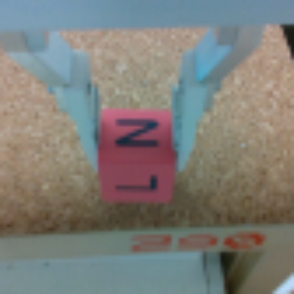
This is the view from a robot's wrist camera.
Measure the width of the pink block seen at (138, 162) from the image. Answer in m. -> ~0.036 metres
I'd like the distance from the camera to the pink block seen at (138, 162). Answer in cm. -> ~18.1 centimetres
